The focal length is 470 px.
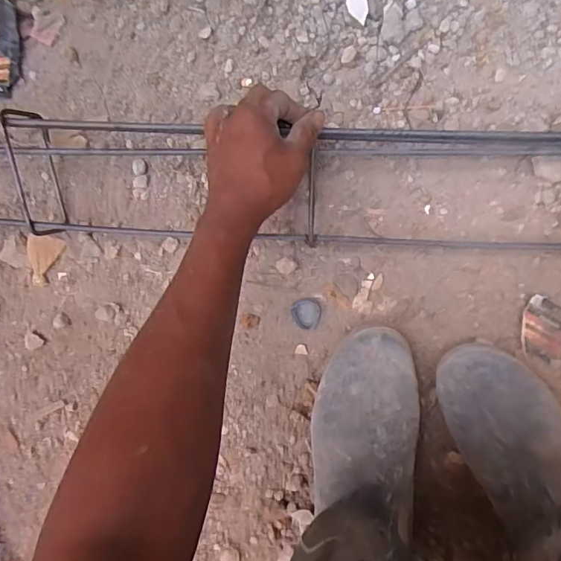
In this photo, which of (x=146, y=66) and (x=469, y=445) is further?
(x=146, y=66)

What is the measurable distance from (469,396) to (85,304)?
1.403 ft

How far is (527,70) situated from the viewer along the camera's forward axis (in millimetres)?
492

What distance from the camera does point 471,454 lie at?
0.460 m

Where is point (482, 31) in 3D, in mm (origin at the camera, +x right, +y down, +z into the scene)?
(209, -255, 490)

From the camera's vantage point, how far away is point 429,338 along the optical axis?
506 millimetres

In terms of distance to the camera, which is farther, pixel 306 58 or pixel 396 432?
pixel 306 58

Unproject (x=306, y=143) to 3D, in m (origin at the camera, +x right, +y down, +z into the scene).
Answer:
(0.023, -0.116, 0.407)

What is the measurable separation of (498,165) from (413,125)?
10.0cm

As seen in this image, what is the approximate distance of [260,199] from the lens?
377 mm

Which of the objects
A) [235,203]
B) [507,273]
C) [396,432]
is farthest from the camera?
[507,273]

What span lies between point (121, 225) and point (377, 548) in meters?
0.405

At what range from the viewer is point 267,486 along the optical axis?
51.9 cm

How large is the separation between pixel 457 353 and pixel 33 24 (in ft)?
1.826

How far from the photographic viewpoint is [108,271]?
0.532 metres

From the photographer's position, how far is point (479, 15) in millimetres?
490

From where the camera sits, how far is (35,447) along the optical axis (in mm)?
545

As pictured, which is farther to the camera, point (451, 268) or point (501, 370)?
point (451, 268)

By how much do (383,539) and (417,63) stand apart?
0.461 meters

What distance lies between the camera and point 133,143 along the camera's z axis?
1.721 feet

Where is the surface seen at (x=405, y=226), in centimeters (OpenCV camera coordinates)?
(13.7, -5.8, 50.6)

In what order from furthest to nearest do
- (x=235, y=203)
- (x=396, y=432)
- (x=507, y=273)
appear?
(x=507, y=273)
(x=396, y=432)
(x=235, y=203)

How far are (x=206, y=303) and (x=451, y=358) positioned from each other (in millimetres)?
276
